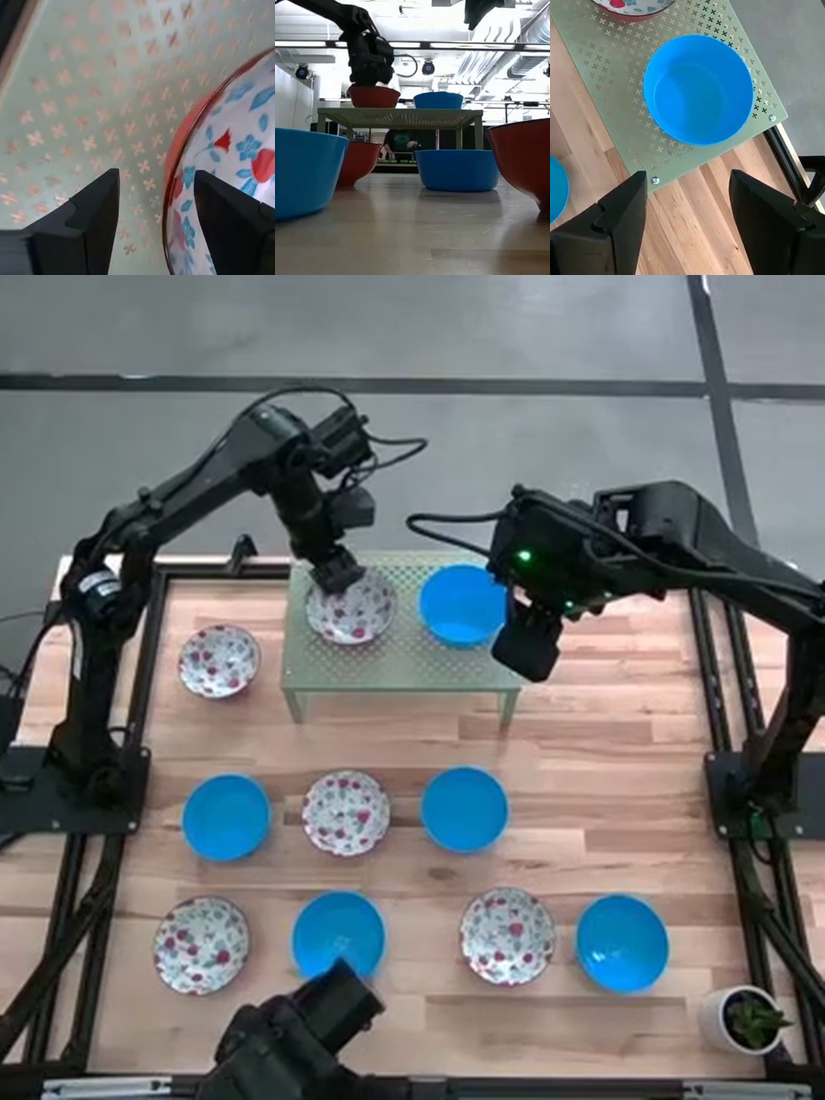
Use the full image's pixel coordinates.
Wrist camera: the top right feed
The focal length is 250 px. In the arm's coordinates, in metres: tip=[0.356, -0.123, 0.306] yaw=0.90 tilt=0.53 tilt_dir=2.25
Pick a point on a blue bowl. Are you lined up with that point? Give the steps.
Blue bowl: at (697, 90)
Where the gripper would land: (656, 177)
Gap right in the picture ≈ 0.050 m
Gap up in the picture ≈ 0.105 m
Picture right, in the arm's axes = (cos(yaw), sin(yaw)) = (cos(0.90), sin(0.90)) = (0.622, 0.783)
Picture up, in the arm's axes = (-sin(yaw), cos(yaw)) = (-0.783, 0.622)
Move = gap right * picture right + gap up * picture up = 0.050 * (0.622, 0.783) + 0.105 * (-0.783, 0.622) = (-0.051, 0.104) m
New position = tip + move = (0.356, -0.123) + (-0.051, 0.104) = (0.305, -0.019) m
Length of the move = sqrt((-0.051)^2 + 0.104^2) = 0.116 m
Lined up (within 0.02 m)? 0.116 >= 0.02, so no
